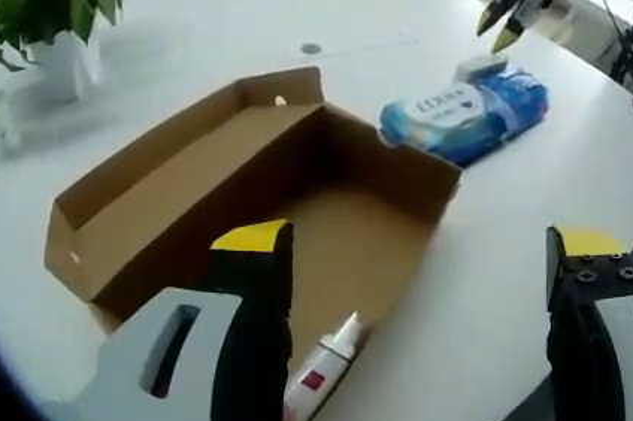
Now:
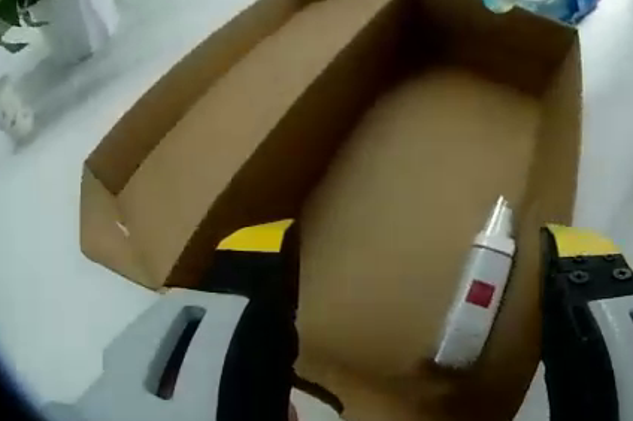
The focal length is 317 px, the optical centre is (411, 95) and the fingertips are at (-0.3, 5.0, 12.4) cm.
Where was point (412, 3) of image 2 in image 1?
[318, 127]
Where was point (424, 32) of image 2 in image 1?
[330, 153]
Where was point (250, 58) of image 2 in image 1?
[188, 150]
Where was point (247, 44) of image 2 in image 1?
[192, 134]
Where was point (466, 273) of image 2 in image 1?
[306, 364]
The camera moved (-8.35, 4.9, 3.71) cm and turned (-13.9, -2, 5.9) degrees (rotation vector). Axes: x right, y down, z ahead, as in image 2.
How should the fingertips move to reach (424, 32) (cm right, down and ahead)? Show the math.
Match in image 1: (330, 153)
Lens distortion: small
Corrected for the turn = (330, 153) rotated by (13.9, 2, -5.9) degrees = (345, 83)
Parallax in x = 345 - 424 = -79 px
Pixels from centre = 345 - 411 = -66 px
Depth = (focal length · move right - pixels from centre · move ahead) / parallax = (317 · (-8.35) - (-66) · 3.71) / (-79) = (-2646.95 - (-244.86)) / (-79) = -2402.09 / (-79) = 30.4 cm
Right of the camera ≈ 1.3 cm
Down from the camera ≈ -6.2 cm
Offset = (right, down, depth) - fingertips = (1.3, -6.2, 30.4) - (-0.3, 5.0, 12.4) = (1.6, -11.2, 18.0) cm
Between the fingers? no
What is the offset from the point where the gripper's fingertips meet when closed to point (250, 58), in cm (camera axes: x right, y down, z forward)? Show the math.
Match in image 1: (188, 150)
Lens distortion: too large to triangulate
Depth ≈ 26.1 cm
Right of the camera ≈ -14.8 cm
Down from the camera ≈ -3.3 cm
Offset = (right, down, depth) - fingertips = (-14.8, -3.3, 26.1) - (-0.3, 5.0, 12.4) = (-14.5, -8.3, 13.7) cm
Between the fingers? no
